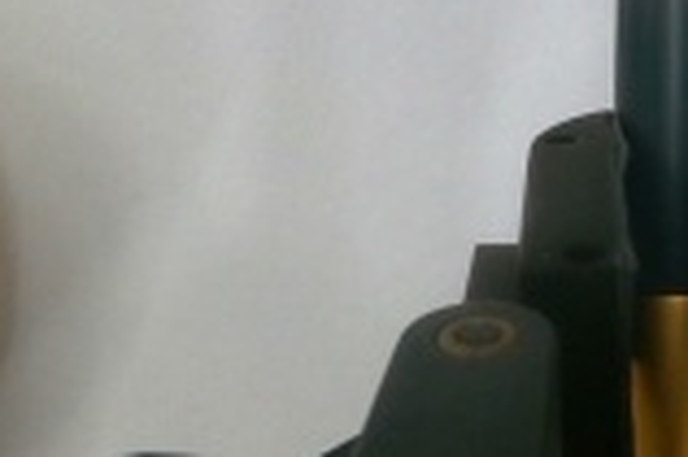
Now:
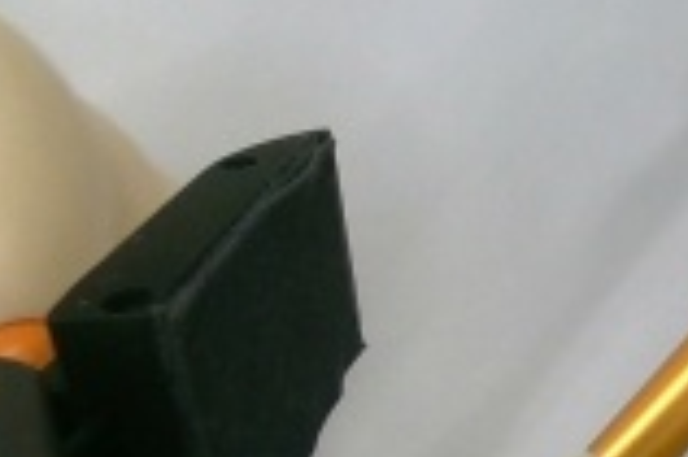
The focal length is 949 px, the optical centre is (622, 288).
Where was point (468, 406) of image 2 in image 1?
[294, 209]
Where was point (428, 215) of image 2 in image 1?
out of view
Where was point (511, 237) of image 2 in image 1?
out of view
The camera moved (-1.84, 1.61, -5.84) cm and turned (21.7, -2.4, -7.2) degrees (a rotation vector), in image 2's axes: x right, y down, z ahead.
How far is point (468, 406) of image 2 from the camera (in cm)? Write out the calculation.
In image 1: (294, 209)
Lens distortion: small
Without the rotation = (294, 209) rotated by (-21.7, 2.4, 7.2) degrees = (318, 535)
Disparity in x = 318 − 468 = -150 px
Pixels from centre = 318 − 622 = -304 px
Depth = (focal length × move right − pixels from centre × move ahead) ÷ disparity = (949 × (-1.84) − (-304) × (-5.84)) ÷ (-150) = (-1746.16 − 1775.36) ÷ (-150) = -3521.52 ÷ (-150) = 23.5 cm
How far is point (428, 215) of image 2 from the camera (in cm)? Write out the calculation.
In image 1: out of view, so can't triangulate
Estimated depth ≈ 24.8 cm
